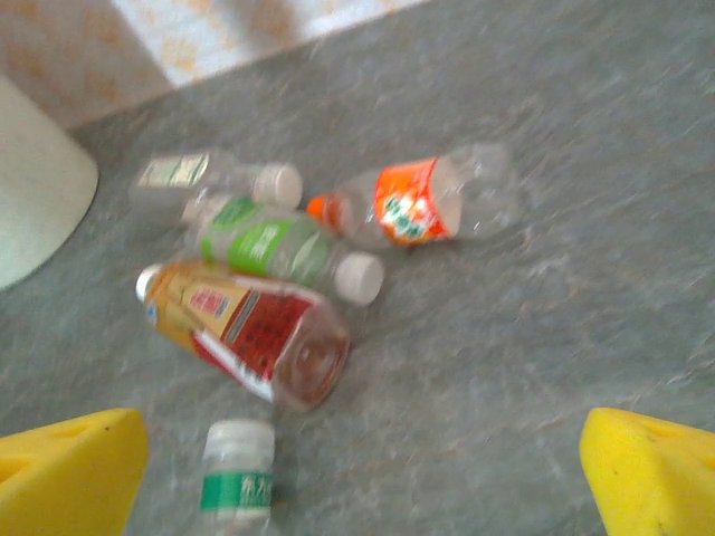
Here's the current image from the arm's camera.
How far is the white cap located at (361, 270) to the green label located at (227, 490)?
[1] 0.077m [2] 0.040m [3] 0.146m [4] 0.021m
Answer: [3]
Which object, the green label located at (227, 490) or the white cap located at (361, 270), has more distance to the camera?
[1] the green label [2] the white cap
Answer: [2]
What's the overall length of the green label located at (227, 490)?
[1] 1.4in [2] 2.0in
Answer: [1]
